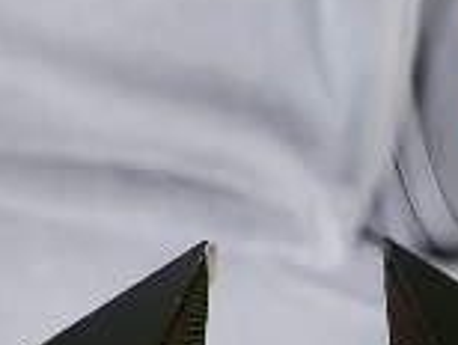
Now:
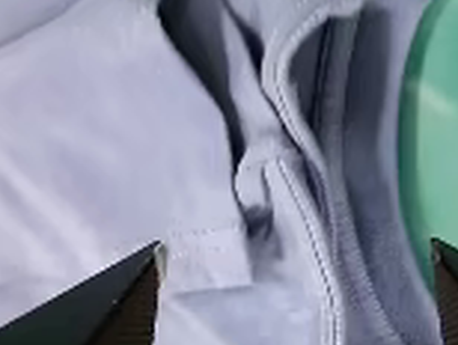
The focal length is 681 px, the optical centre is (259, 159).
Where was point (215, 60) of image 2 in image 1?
moved
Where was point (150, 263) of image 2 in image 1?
on the gripper
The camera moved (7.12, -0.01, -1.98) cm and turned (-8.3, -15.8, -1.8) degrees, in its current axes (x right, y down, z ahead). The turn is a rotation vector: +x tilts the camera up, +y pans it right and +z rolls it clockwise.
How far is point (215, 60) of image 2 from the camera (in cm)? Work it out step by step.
Same point in image 1: it moved, so can't triangulate
Depth by eye ≈ 25.4 cm
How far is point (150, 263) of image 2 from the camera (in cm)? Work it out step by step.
Same point in image 1: it moves with the camera, so can't triangulate
Depth by eye ≈ 15.3 cm
